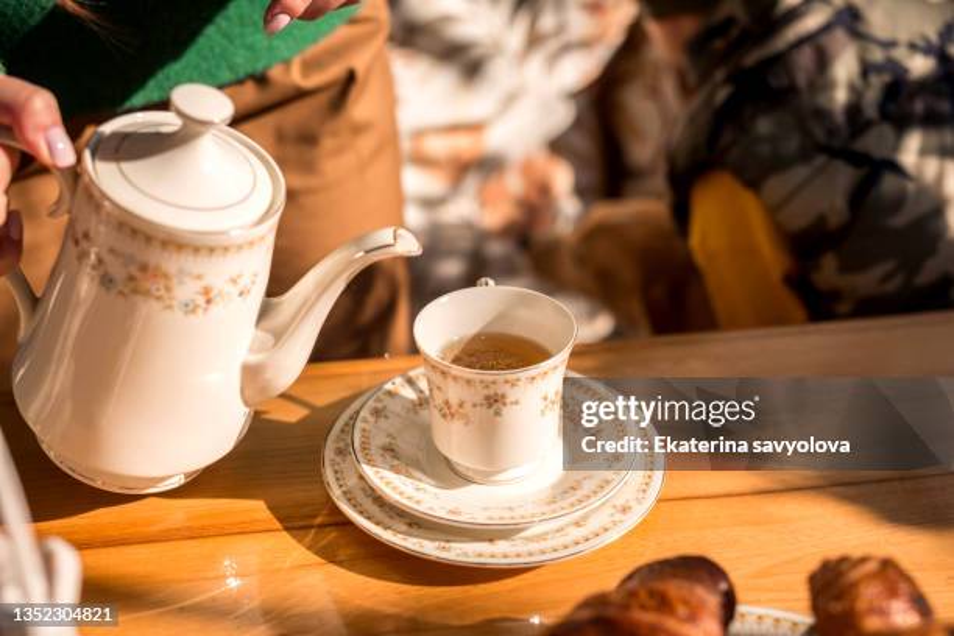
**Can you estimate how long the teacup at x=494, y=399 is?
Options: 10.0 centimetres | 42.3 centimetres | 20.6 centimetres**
10.0 centimetres

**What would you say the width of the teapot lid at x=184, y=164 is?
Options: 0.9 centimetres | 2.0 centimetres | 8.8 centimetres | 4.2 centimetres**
8.8 centimetres

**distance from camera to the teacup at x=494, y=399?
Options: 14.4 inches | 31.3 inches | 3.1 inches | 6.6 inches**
31.3 inches

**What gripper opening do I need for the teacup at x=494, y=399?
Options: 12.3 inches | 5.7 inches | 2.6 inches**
2.6 inches

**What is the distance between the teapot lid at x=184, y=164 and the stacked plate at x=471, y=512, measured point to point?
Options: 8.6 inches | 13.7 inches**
8.6 inches

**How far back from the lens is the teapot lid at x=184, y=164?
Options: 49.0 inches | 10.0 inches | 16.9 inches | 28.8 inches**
28.8 inches

